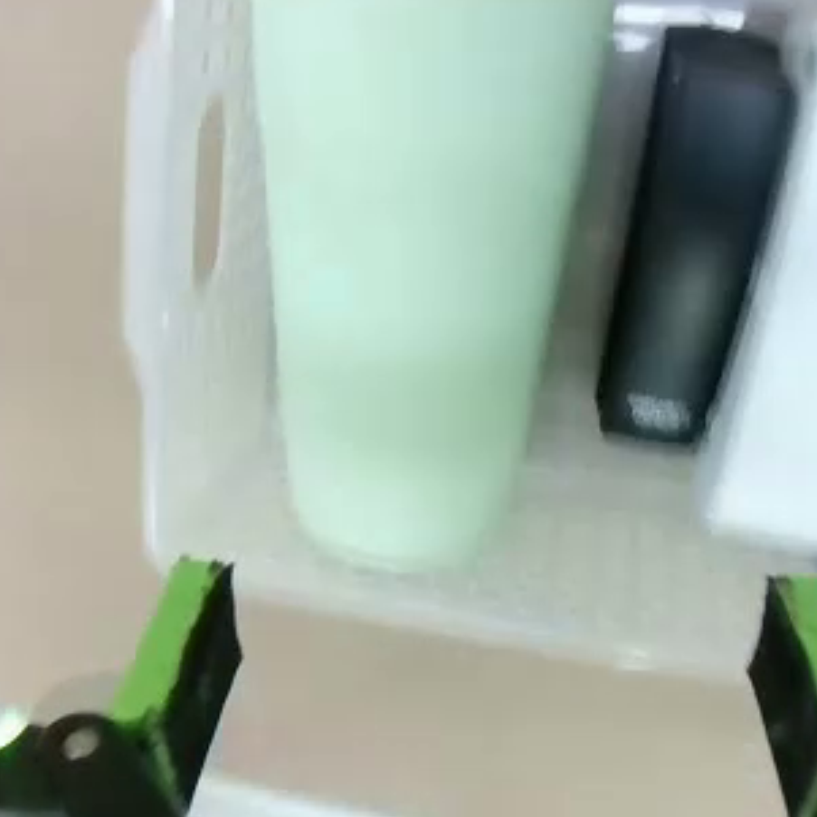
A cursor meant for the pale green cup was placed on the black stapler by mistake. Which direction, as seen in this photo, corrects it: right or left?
left

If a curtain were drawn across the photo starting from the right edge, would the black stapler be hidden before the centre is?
yes

